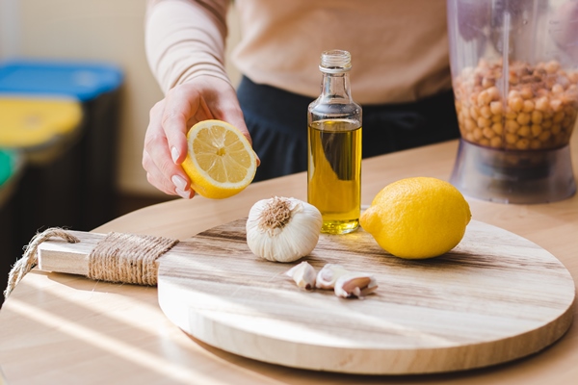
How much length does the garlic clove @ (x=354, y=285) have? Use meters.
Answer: Around 0.032 meters
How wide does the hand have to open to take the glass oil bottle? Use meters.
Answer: Around 0.042 meters
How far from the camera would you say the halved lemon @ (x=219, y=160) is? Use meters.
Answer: Around 1.010 meters
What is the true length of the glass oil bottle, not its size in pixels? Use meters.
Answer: Around 0.153 meters
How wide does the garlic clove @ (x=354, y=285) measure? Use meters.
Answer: Around 0.018 meters
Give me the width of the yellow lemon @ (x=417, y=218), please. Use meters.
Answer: Around 0.064 meters
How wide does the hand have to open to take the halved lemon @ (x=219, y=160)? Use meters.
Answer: Around 0.067 meters
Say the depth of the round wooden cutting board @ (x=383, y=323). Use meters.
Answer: Around 0.852 meters
